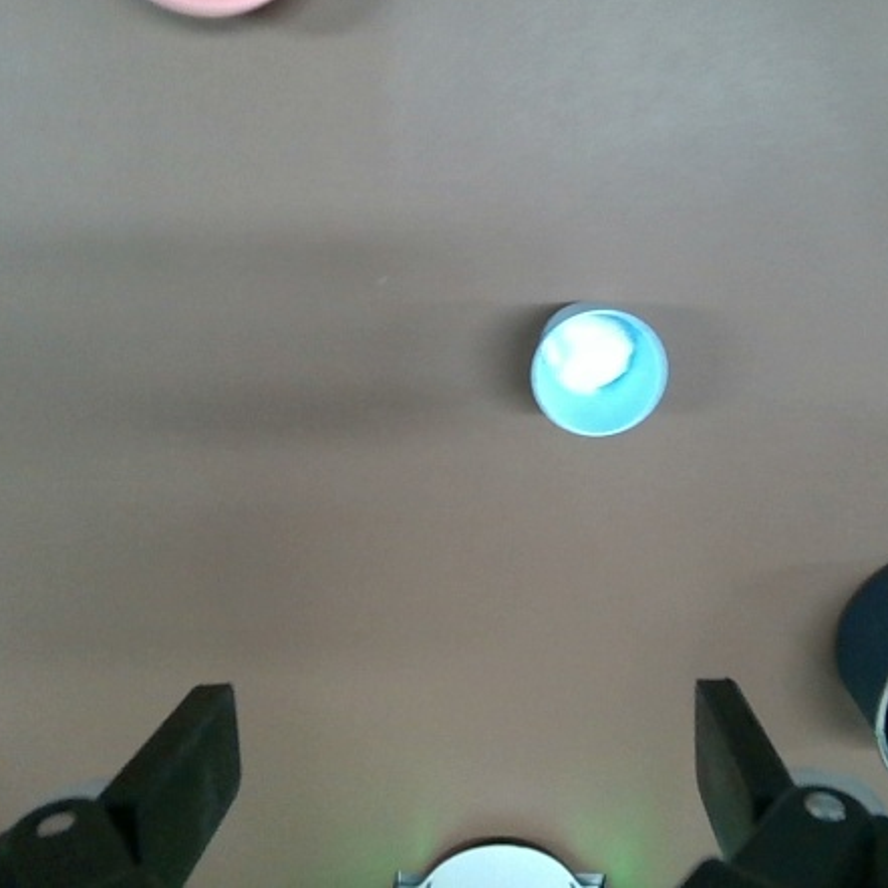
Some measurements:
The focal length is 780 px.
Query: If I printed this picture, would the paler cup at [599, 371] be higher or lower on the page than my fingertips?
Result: higher
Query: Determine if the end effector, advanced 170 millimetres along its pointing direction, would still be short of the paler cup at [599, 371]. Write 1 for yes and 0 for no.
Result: 1
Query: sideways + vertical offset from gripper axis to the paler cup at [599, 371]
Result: 2.6 inches to the right, 1.7 inches up
